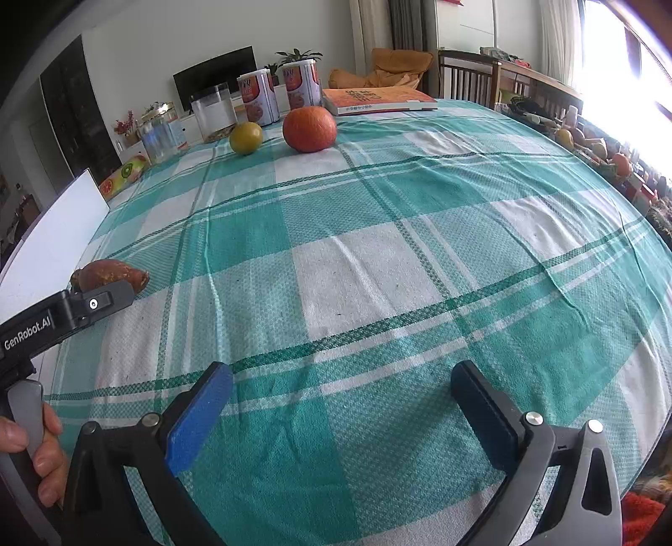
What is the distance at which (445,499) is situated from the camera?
2.92 inches

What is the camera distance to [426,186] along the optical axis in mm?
211

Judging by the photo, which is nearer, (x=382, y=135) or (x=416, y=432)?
(x=416, y=432)

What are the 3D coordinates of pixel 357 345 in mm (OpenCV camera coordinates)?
(8, 28, 125)

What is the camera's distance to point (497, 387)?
101mm

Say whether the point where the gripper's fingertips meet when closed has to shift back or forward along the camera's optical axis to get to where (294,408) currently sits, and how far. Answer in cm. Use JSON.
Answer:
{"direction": "back", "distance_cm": 2.2}

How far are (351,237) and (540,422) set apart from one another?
0.505ft

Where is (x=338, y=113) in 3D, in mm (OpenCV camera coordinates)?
(-4, -307, 378)

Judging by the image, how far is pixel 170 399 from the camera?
112mm

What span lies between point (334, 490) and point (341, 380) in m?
0.05

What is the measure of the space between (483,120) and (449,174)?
29.8cm

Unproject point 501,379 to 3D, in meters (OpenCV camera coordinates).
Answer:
(0.078, 0.044, 0.103)

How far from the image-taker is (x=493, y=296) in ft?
0.44

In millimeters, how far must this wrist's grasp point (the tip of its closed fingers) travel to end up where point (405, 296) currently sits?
49

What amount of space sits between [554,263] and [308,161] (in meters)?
0.26

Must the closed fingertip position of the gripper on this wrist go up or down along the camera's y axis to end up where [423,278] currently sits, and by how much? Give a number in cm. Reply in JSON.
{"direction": "up", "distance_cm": 4.3}

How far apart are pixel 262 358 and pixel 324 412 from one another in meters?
0.04

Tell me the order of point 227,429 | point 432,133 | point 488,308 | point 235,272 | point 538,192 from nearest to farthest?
point 227,429
point 488,308
point 235,272
point 538,192
point 432,133

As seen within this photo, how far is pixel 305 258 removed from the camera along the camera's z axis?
16.6 cm

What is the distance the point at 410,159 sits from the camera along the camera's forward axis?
0.25 metres

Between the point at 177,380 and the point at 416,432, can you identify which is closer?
the point at 416,432

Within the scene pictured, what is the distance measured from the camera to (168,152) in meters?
0.39

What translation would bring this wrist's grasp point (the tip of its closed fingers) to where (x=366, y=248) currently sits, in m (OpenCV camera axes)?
(0.016, -0.063, 0.038)

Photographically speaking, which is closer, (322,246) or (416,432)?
(416,432)

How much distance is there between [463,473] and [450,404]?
0.03 m

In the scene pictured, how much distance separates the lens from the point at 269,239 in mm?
185

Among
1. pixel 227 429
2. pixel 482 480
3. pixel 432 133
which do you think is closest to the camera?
pixel 482 480
